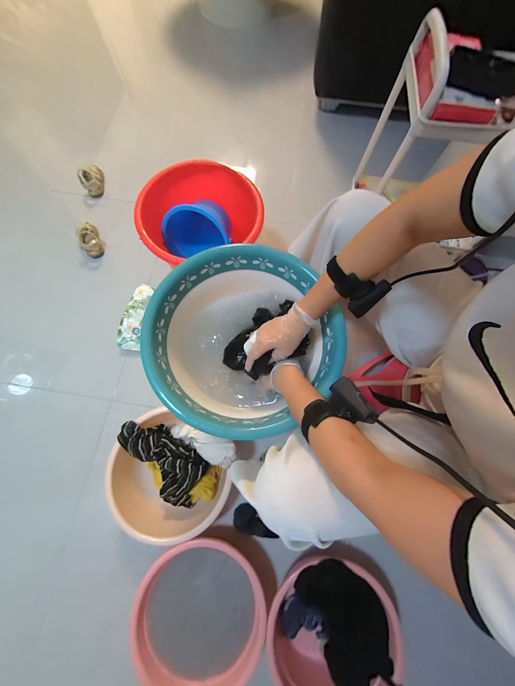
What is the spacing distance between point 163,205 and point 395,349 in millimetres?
753

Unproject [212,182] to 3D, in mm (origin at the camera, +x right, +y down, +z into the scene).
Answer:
(-134, -481, 697)

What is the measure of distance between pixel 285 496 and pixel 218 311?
39.9cm

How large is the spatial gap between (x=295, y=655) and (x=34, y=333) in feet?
6.601

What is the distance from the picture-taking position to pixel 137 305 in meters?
0.831

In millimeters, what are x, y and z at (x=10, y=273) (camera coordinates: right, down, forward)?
(-1449, -410, 1370)

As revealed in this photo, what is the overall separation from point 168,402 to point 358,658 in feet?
2.483

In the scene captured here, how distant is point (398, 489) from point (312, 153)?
1782 millimetres

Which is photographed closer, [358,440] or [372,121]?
[358,440]

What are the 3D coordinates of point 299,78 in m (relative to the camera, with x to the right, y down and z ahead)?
(0.199, -1.254, 1.103)

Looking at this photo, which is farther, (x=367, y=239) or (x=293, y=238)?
(x=293, y=238)

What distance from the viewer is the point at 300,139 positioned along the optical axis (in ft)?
4.460

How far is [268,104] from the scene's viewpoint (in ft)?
4.159

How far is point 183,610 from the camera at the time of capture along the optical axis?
1.841 ft

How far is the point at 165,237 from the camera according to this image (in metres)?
0.741

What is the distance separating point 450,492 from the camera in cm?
19.6

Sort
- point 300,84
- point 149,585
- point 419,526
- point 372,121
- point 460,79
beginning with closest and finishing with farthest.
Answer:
point 419,526
point 460,79
point 149,585
point 300,84
point 372,121

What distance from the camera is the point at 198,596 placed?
22.91 inches

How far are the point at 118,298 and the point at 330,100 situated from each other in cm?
172.3

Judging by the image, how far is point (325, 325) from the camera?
18.74 inches

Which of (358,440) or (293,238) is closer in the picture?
(358,440)

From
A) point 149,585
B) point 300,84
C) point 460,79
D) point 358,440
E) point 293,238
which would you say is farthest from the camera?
point 300,84

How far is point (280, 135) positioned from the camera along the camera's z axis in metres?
1.368
